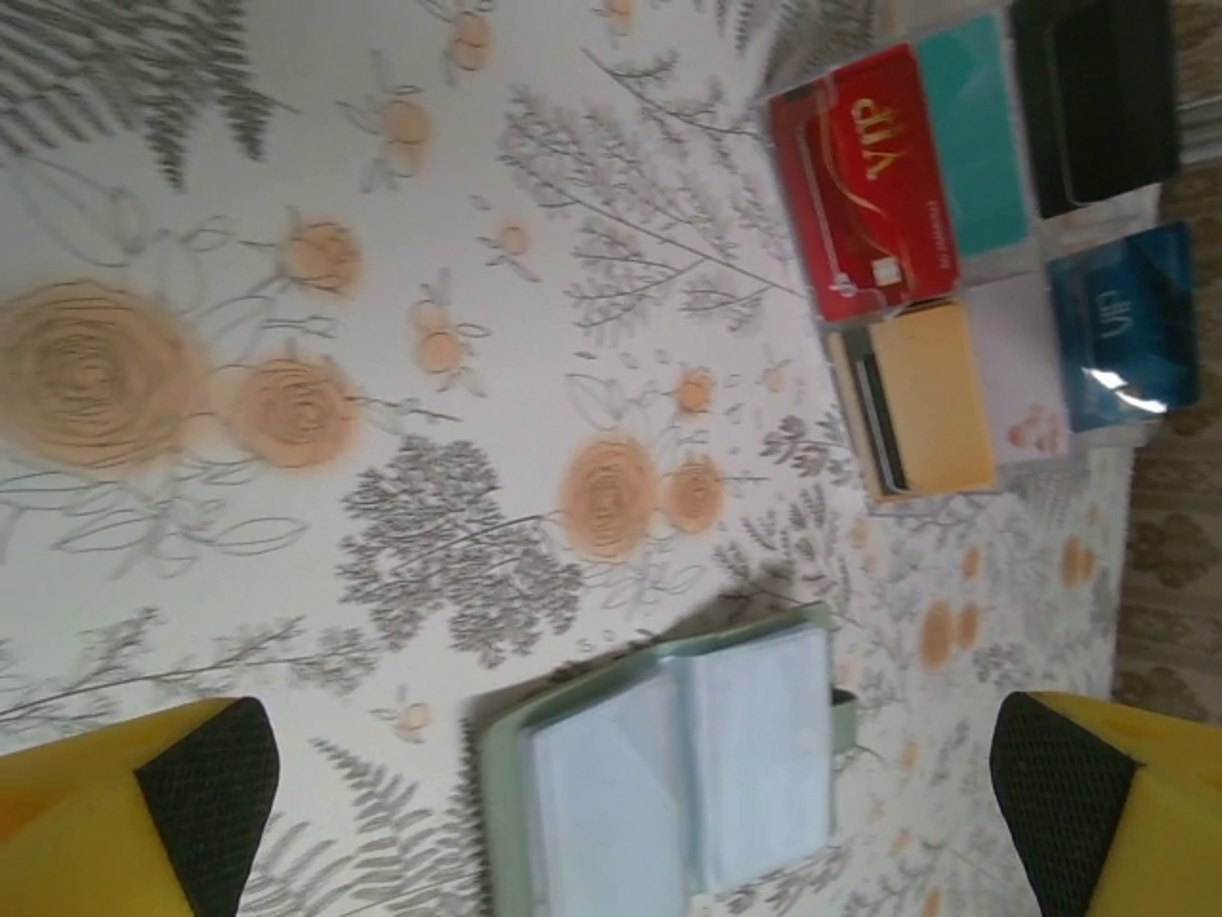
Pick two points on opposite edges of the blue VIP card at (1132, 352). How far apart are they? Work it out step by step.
Physical size ≈ 8.4 cm
Edges: (1118, 241), (1142, 421)
Size in pixels = √((1142 − 1118)² + (421 − 241)²) = 182 px
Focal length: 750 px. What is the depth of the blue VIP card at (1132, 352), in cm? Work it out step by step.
Depth = focal length × physical size / size in pixels = 750 × 8.4 / 182 = 34.6 cm
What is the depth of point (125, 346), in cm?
15.9
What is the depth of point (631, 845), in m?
0.252
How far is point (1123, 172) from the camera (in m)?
0.292
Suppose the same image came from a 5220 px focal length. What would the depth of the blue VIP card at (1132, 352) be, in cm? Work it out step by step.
Depth = focal length × physical size / size in pixels = 5220 × 8.4 / 182 = 240.9 cm
